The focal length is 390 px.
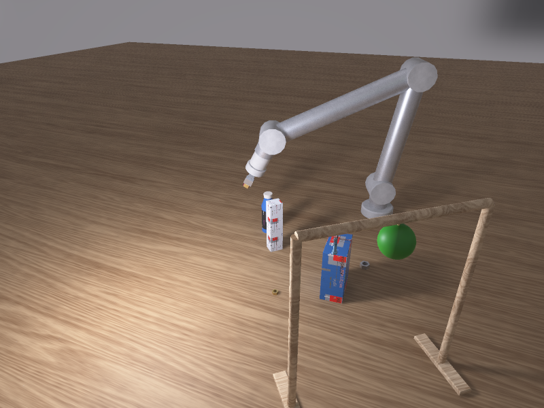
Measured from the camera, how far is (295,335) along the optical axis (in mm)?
681

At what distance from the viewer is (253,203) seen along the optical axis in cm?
155.0

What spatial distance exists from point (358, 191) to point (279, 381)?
979 millimetres

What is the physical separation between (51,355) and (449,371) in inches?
36.06

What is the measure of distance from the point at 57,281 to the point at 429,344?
103.9cm

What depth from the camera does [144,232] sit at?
53.89 inches

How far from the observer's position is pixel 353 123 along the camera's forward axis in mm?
2459

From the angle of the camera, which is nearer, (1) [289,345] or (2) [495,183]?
(1) [289,345]

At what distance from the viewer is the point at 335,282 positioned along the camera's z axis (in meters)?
1.027

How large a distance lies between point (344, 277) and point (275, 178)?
823mm

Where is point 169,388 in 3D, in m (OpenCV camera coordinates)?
(-0.221, 0.399, 0.835)

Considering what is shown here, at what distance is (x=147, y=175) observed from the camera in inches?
70.38

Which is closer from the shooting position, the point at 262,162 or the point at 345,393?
the point at 345,393

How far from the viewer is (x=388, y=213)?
1.421 m

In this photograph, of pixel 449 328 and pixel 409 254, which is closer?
pixel 409 254

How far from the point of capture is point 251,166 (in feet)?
4.433

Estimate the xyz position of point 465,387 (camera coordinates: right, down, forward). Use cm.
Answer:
(41.1, 38.9, 82.0)
